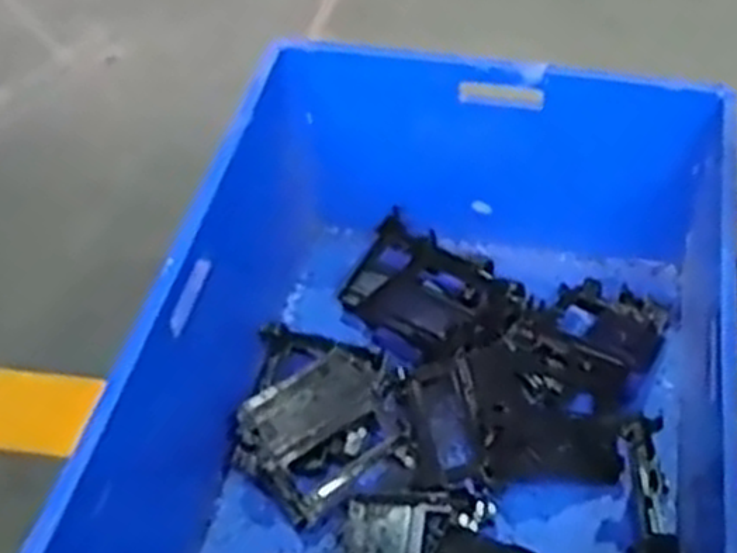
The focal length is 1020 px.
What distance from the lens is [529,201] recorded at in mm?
1440

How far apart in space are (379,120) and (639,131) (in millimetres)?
345

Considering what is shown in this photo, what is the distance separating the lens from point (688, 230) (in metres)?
1.397

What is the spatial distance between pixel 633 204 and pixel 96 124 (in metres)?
1.233

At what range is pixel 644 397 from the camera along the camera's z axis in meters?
1.298

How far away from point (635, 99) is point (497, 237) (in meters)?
0.311

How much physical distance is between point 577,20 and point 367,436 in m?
1.556

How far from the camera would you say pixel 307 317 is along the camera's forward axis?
4.764 feet

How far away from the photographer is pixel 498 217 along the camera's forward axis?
1460 millimetres

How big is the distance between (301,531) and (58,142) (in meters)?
1.204

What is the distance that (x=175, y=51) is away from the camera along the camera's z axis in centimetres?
237.7

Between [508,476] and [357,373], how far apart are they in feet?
0.752

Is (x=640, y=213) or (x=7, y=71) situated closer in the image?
(x=640, y=213)

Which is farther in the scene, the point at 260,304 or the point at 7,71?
the point at 7,71

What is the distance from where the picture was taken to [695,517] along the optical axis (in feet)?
3.854

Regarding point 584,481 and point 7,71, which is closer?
point 584,481

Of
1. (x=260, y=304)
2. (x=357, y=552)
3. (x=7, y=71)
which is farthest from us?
(x=7, y=71)

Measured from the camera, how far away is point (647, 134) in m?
1.294

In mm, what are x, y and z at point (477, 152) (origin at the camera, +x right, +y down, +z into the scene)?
(153, -171, 1408)

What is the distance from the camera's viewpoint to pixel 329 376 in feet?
4.258

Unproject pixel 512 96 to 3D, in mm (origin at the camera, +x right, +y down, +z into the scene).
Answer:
(188, -234, 1313)

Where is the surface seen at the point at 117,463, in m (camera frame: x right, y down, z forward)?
(-0.231, 0.177, 1.020)

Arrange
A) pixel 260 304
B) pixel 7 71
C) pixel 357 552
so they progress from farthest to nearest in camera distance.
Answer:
pixel 7 71 → pixel 260 304 → pixel 357 552
